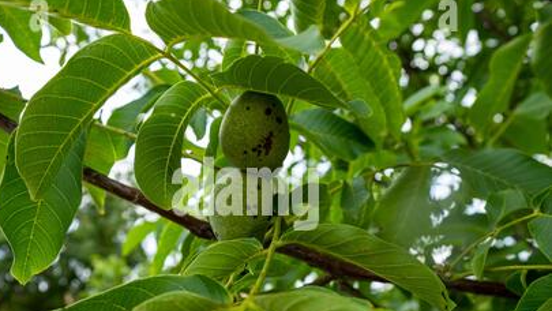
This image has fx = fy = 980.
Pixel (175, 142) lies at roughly 0.599m from the camera.
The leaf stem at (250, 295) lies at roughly 0.482m from the camera.
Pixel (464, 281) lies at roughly 0.722m from the camera.
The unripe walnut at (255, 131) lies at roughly 0.587m from the camera.
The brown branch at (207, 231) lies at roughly 0.675m from the camera.
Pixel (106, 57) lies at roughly 0.545m from the camera.
